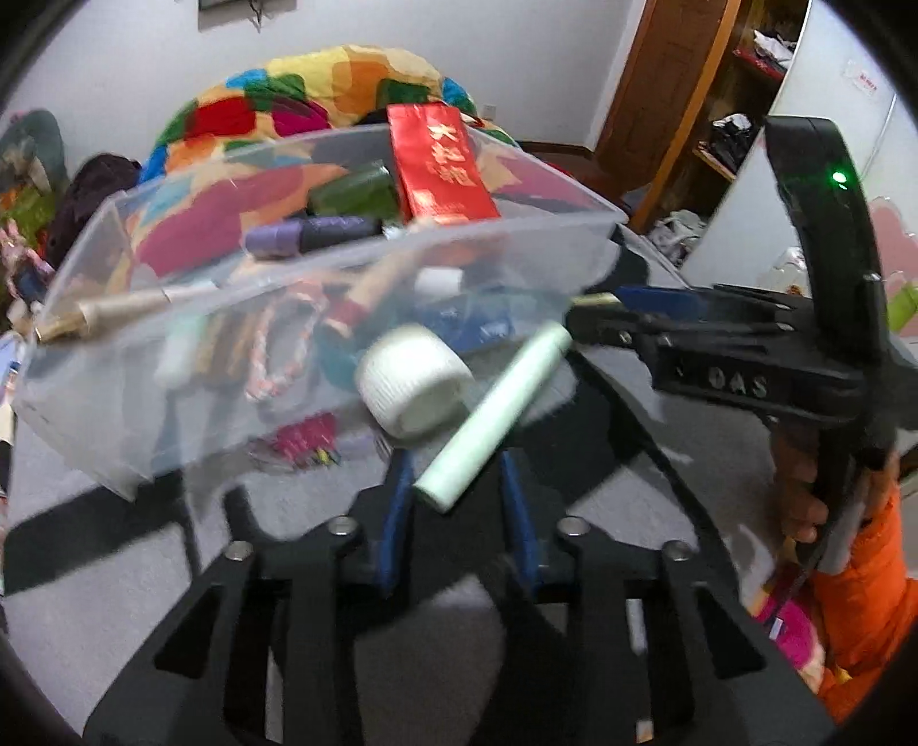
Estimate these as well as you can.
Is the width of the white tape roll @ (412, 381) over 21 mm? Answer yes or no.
yes
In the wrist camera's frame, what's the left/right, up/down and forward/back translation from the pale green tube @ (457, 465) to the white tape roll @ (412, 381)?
14 mm to the left; 29 mm up; 4 mm back
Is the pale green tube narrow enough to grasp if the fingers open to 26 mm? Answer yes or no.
yes
